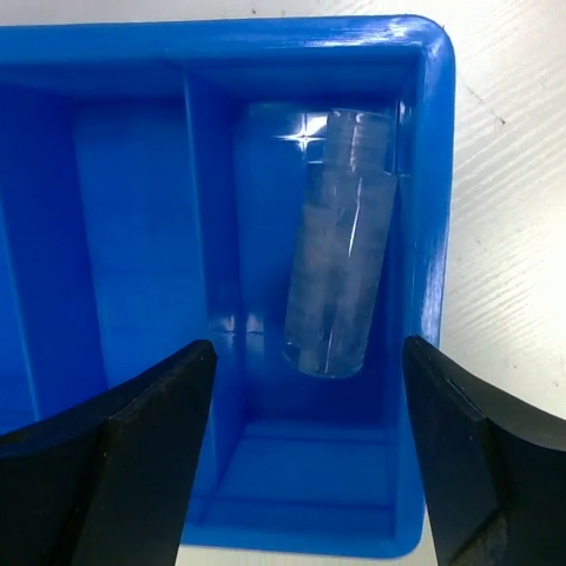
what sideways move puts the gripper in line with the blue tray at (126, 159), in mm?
94 mm to the left
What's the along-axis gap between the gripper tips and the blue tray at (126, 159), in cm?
11.8 cm
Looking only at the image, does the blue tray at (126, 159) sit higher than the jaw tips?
yes
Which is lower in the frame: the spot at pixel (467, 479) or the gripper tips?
the spot at pixel (467, 479)
